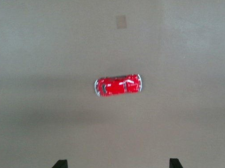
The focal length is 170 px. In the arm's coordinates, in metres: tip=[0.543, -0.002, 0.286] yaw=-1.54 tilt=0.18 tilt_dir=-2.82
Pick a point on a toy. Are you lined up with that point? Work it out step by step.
Toy: at (118, 85)
Going straight down, the gripper lands at: (120, 93)
Error right in the picture ≈ -0.003 m
Error up in the picture ≈ 0.021 m
Picture right, in the arm's axes = (cos(yaw), sin(yaw)) = (cos(-1.54), sin(-1.54)) = (0.031, -1.000)
Picture up, in the arm's axes = (-sin(yaw), cos(yaw)) = (1.000, 0.031)
Move = error right · picture right + error up · picture up = -0.003 · (0.031, -1.000) + 0.021 · (1.000, 0.031) = (0.021, 0.004) m
New position = tip + move = (0.543, -0.002) + (0.021, 0.004) = (0.564, 0.002) m
Length of the move = √(0.021² + 0.004²) = 0.021 m
Lined up (within 0.02 m)? 0.021 ≥ 0.02, so no
